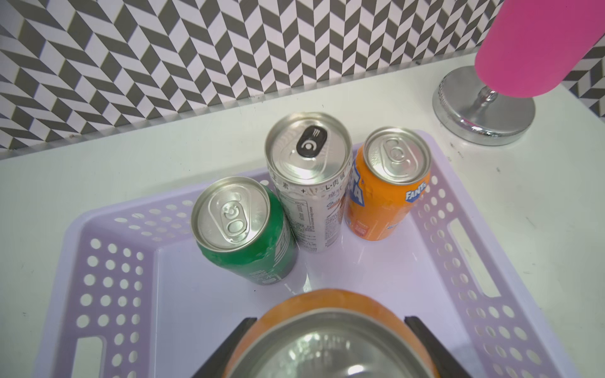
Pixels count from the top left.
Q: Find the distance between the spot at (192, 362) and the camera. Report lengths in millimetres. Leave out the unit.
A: 209
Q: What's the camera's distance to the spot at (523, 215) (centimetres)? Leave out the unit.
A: 27.8
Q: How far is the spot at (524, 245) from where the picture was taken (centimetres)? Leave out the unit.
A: 26.0
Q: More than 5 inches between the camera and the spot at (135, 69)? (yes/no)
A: Yes
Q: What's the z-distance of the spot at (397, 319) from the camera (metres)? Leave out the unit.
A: 0.063
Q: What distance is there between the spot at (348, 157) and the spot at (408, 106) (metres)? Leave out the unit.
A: 0.292
